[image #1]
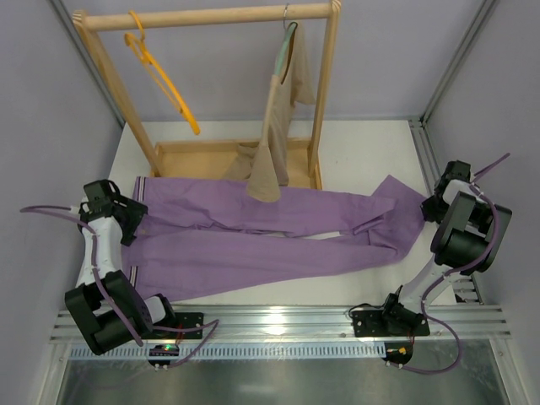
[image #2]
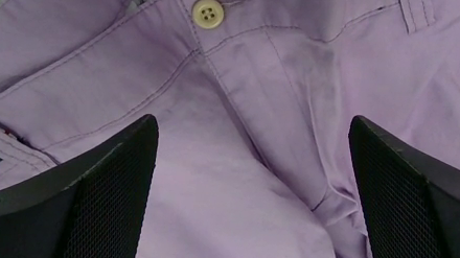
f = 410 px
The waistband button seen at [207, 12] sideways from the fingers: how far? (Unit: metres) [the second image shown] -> left: 0.022 m
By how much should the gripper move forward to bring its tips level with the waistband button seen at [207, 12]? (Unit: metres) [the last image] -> approximately 0.067 m
